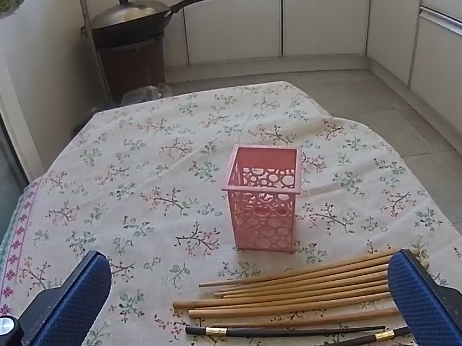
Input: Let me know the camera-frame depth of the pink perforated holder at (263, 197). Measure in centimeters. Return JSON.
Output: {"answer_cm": 33.9}
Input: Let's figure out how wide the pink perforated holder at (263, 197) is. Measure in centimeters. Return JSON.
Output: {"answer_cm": 6.9}
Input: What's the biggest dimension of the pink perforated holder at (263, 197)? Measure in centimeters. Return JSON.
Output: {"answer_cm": 12.1}
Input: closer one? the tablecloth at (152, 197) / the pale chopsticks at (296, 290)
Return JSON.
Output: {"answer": "pale chopsticks"}
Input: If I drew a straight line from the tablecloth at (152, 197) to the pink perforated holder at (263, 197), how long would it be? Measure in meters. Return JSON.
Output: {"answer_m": 0.204}
